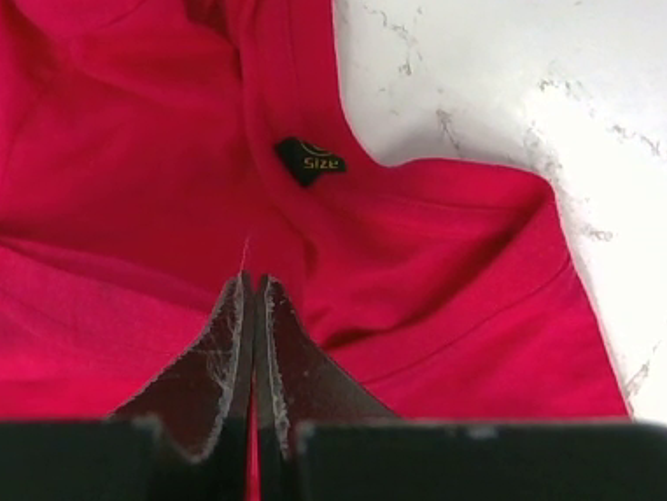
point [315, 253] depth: 0.219 m.
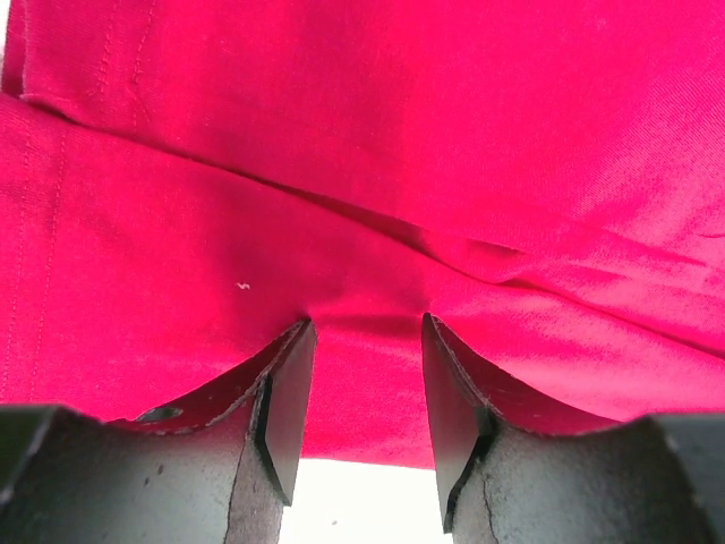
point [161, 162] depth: 0.117 m.
